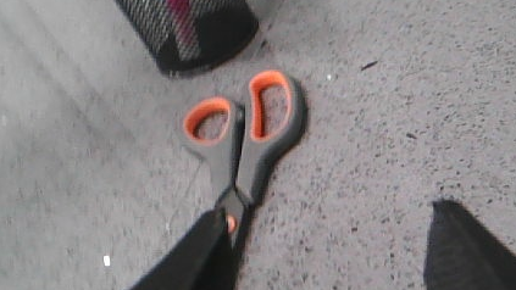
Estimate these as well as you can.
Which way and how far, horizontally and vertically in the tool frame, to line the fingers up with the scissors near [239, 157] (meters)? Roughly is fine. left 0.05 m and down 0.08 m
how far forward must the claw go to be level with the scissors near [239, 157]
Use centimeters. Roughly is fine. around 20 cm
